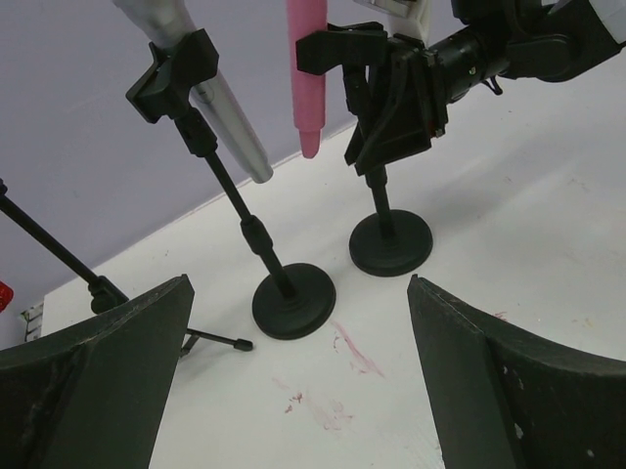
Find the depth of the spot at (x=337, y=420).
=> Around 38.0 centimeters
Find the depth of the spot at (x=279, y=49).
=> Around 63.4 centimeters
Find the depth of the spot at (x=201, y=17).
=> Around 55.7 centimeters
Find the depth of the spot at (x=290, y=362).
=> Around 43.9 centimeters
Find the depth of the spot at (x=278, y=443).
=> Around 38.1 centimeters
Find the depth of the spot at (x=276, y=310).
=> Around 47.5 centimeters
